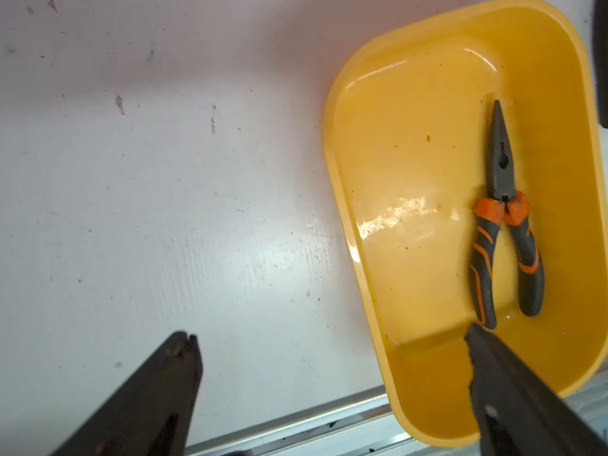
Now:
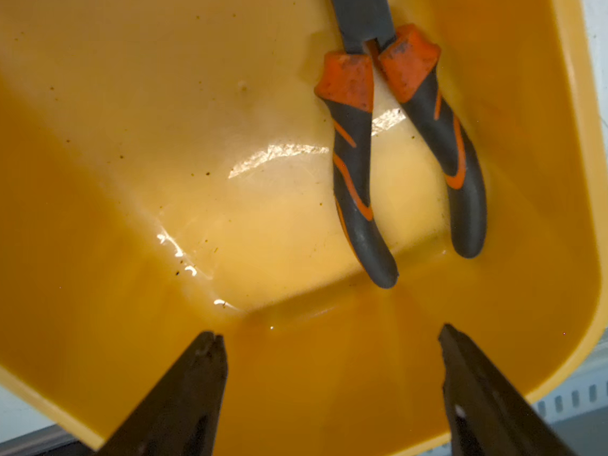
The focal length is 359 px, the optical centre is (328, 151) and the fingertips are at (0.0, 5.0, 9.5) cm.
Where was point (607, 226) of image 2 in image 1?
out of view
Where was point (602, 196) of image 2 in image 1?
out of view
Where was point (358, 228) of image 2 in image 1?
[486, 287]
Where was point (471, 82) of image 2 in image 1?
[544, 221]
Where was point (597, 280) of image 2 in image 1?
[606, 331]
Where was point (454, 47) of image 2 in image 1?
[536, 204]
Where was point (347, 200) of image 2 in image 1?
[481, 271]
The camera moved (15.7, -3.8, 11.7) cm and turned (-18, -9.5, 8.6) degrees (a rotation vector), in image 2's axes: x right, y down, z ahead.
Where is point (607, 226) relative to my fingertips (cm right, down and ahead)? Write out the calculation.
Match in image 1: out of view, so can't triangulate
Estimated depth: about 9.3 cm
Right of the camera: about 7.3 cm
Down from the camera: about 1.8 cm
From the fingertips = (right, down, depth) - fingertips = (7.3, 1.8, 9.3) - (0.0, 5.0, 9.5) = (7.3, -3.2, -0.2) cm
Between the fingers? no
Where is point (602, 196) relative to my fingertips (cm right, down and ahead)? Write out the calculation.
Match in image 1: out of view, so can't triangulate
Estimated depth: about 9.0 cm
Right of the camera = (x - centre x) * depth / focal length = (602 - 328) * 9.0 / 359 = 6.9 cm
Down from the camera = (y - centre y) * depth / focal length = (196 - 151) * 9.0 / 359 = 1.1 cm
From the fingertips = (right, down, depth) - fingertips = (6.9, 1.1, 9.0) - (0.0, 5.0, 9.5) = (6.9, -3.9, -0.5) cm
Between the fingers? no
